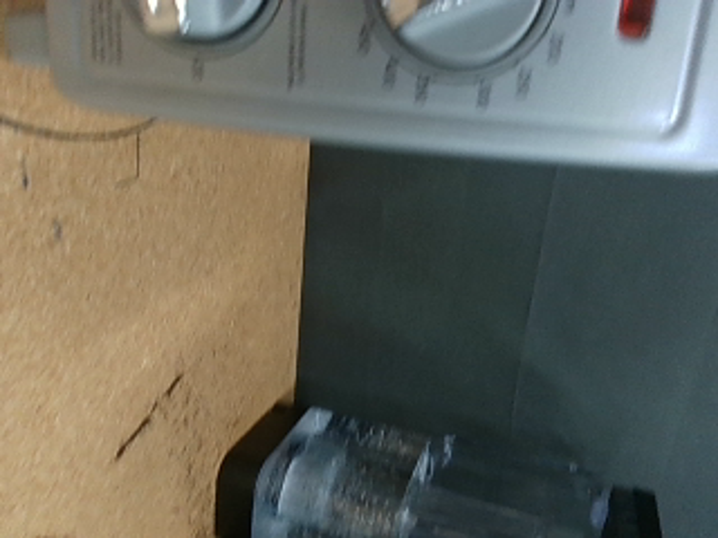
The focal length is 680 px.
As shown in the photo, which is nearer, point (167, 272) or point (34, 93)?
point (34, 93)

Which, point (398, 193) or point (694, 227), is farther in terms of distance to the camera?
point (398, 193)

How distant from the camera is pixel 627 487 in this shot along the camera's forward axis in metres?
0.546

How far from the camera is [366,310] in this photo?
1.907ft

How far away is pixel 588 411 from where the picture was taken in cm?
54.5

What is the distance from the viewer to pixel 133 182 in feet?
1.121

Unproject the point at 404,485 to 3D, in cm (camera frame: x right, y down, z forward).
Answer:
(2.7, 16.7, 52.3)

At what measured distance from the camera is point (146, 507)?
1.351 feet

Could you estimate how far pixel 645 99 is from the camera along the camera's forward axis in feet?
0.517

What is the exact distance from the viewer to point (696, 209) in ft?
1.540

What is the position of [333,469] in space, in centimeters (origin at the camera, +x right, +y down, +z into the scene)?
(-2.8, 15.7, 53.0)

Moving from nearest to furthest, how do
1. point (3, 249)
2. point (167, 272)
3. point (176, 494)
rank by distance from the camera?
1. point (3, 249)
2. point (167, 272)
3. point (176, 494)

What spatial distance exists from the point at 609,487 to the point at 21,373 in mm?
447

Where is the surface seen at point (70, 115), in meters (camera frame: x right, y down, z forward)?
(-0.126, -0.064, 0.292)

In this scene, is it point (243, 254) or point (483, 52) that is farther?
point (243, 254)

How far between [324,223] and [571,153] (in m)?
0.416

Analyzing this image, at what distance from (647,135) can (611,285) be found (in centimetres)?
36.5

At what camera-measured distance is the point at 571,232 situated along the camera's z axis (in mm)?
502

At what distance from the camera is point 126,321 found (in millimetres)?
356

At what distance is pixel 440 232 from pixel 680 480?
0.270m

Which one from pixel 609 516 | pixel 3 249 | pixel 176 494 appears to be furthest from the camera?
pixel 609 516

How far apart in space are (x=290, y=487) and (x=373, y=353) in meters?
0.133

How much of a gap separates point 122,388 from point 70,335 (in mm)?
58
